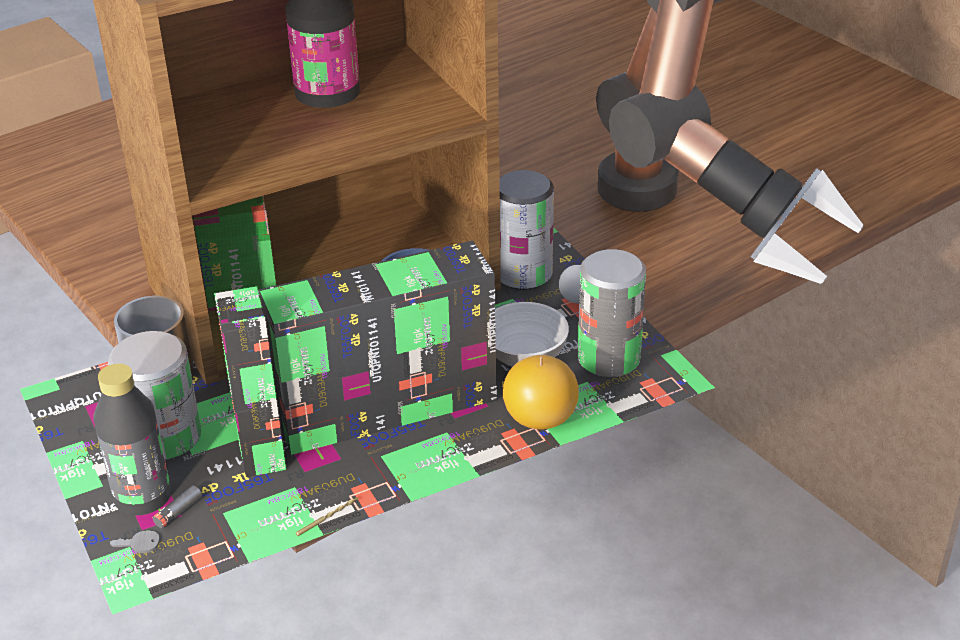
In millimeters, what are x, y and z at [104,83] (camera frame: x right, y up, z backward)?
(-983, 619, -3787)

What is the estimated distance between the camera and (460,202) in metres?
1.622

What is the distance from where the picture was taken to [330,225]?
171.1 centimetres

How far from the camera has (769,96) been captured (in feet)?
6.443

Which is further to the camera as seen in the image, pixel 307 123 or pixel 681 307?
pixel 681 307

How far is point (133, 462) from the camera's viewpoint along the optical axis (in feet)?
4.326

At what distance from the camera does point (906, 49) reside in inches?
78.32

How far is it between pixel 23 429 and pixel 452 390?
1530 mm

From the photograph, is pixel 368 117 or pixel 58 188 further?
pixel 58 188

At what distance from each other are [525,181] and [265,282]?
0.998 feet

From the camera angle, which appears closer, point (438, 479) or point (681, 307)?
point (438, 479)

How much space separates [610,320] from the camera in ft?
4.769

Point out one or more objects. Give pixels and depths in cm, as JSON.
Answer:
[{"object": "bowl", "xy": [528, 331], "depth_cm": 155.5}, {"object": "can", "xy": [164, 386], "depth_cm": 136.1}]

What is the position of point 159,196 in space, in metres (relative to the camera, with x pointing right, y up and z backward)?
(-0.316, 0.122, -1.428)

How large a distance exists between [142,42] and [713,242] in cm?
72.4

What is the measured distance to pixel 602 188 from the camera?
1.758 meters

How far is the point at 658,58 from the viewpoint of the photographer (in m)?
1.533

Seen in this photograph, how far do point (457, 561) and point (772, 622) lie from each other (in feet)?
1.730
